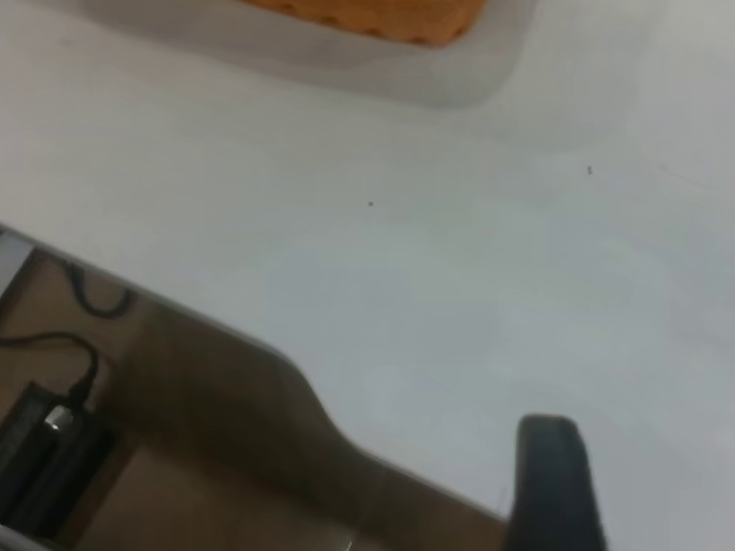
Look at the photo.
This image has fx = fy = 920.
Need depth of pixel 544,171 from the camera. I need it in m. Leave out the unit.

0.45

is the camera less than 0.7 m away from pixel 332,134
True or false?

true

